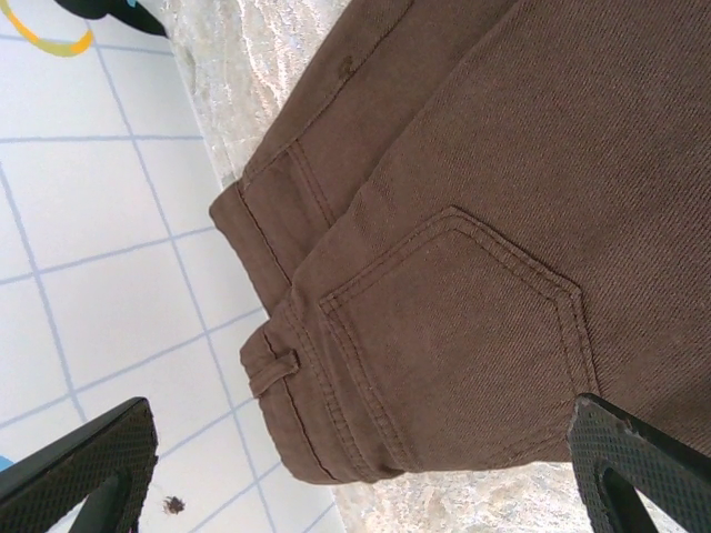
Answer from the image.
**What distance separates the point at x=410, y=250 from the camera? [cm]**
around 21.2 centimetres

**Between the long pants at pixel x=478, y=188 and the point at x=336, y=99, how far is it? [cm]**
around 9.8 centimetres

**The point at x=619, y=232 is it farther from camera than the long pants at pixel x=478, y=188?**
no

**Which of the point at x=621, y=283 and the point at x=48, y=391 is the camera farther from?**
the point at x=48, y=391

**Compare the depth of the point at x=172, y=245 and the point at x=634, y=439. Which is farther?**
the point at x=172, y=245

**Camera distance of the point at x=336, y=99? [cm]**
around 23.4 centimetres

